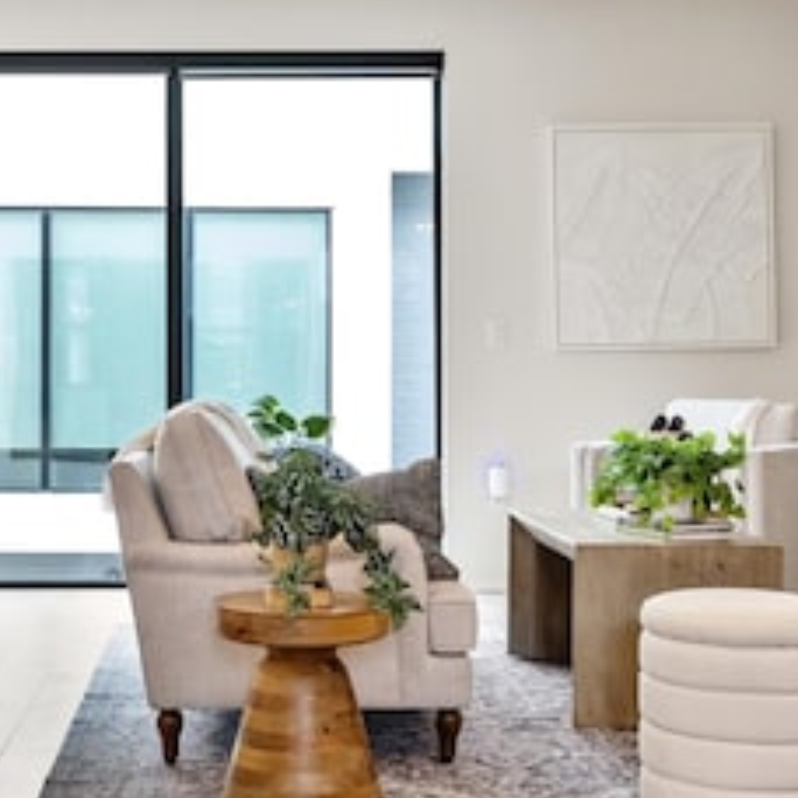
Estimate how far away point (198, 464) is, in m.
4.043
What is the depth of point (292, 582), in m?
3.564
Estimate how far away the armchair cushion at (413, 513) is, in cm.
419.1
